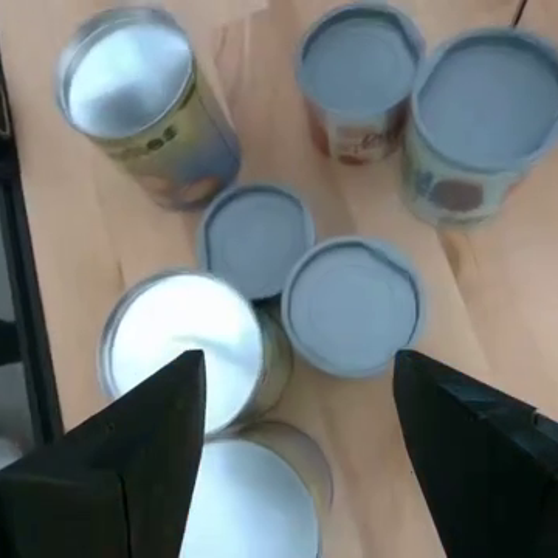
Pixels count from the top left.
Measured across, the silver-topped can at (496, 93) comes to 6.1 cm.
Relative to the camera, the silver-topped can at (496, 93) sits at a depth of 21.4 cm.
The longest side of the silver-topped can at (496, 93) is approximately 9.5 cm.
